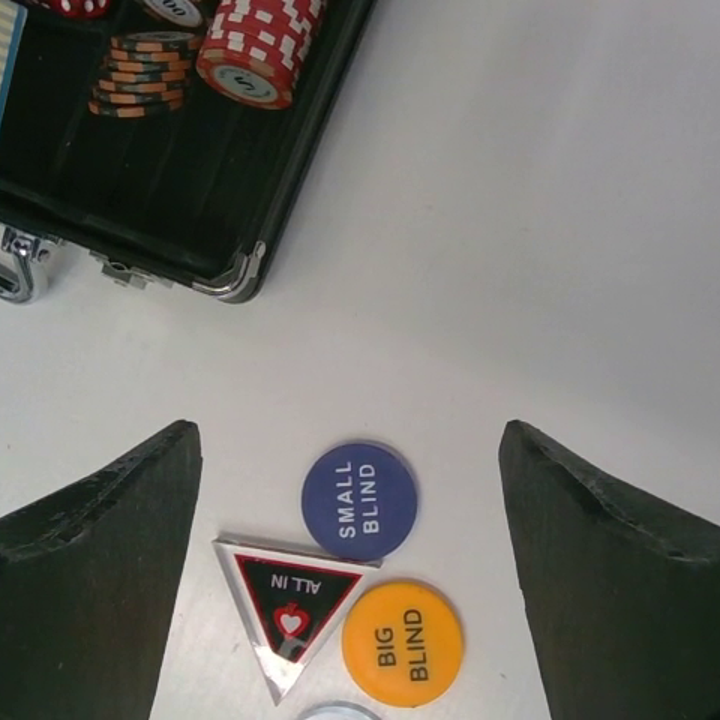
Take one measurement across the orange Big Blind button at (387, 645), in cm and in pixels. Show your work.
Actual size ≈ 4.8 cm
Opposite edges: (342, 645), (462, 645)
Apparent size = 462 − 342 = 120 px
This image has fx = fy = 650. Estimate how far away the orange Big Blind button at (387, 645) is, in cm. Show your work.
Distance = focal length × actual size ÷ apparent size = 650 × 4.8 ÷ 120 = 26.0 cm
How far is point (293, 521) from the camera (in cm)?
27.3
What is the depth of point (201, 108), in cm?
27.1
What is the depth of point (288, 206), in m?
0.27
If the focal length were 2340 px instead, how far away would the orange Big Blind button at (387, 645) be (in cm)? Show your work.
Distance = focal length × actual size ÷ apparent size = 2340 × 4.8 ÷ 120 = 93.6 cm
